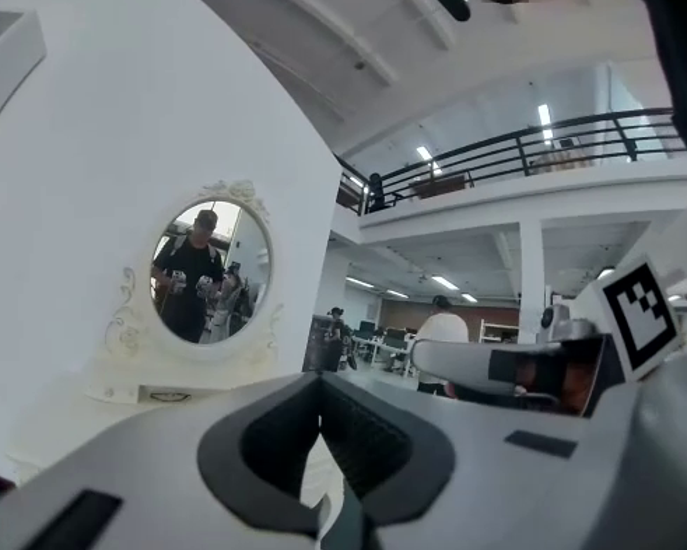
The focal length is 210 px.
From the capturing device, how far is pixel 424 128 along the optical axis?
3923 millimetres

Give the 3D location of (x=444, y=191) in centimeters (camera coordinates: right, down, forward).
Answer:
(135.9, -110.5, 261.5)

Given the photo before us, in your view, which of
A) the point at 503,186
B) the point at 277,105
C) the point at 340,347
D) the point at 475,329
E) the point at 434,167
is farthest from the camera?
the point at 475,329

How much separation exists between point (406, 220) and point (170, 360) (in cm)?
283.5

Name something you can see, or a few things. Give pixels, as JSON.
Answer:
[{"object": "oval mirror", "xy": [210, 270]}]

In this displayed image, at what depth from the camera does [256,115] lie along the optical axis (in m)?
0.757

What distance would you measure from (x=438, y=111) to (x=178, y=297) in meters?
4.441

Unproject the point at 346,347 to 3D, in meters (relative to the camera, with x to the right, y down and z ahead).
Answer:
(0.067, 1.378, 3.901)

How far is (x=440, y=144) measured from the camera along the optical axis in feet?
13.895

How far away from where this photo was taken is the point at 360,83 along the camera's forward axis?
345.5 centimetres

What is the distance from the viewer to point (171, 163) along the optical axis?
0.545 metres

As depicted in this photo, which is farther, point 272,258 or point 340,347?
point 340,347

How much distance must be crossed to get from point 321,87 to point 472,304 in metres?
6.447

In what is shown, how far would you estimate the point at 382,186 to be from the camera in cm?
338.4

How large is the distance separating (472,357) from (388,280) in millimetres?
5355

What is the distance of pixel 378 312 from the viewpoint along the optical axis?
222.09 inches

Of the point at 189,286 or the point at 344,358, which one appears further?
the point at 344,358

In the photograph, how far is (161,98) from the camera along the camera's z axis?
47.6 cm
